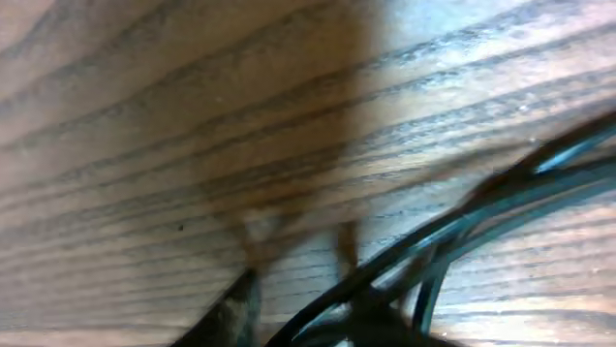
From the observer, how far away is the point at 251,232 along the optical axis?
0.304 feet

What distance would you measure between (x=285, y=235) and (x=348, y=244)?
0.062ft

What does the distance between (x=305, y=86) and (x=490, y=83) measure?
0.042 metres

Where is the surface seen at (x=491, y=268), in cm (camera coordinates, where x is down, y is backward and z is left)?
(2.9, -9.4, -5.5)

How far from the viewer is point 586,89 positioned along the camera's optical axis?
7.1cm

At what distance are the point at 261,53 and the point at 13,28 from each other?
0.058 metres

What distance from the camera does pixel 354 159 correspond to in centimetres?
8.1

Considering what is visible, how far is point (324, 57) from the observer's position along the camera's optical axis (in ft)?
0.232

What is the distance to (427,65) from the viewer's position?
0.070 m

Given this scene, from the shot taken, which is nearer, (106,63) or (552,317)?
(106,63)

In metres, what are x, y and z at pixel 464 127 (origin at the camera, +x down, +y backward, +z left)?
(-0.011, -0.076, -0.038)

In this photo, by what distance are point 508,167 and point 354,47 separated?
1.96 inches

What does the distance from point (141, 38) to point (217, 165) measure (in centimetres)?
3.4

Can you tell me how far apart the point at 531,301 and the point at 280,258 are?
0.266 feet

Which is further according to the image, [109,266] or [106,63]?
[109,266]

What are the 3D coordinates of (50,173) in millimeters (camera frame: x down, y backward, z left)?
(0, -88, 73)

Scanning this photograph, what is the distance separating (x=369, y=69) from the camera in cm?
7.1

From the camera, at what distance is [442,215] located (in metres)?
0.087

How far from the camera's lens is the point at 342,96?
0.074m

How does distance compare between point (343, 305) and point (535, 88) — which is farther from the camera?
point (343, 305)

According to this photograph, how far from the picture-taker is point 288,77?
73mm
